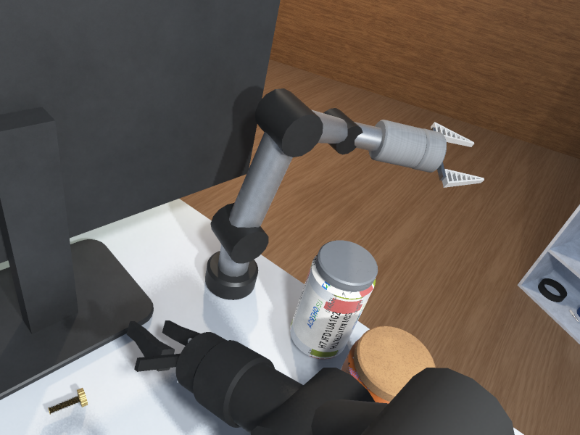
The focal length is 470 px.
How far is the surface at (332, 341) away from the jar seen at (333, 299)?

0.078 meters

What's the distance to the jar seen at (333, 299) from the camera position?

0.538 meters

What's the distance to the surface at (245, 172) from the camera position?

0.699 meters

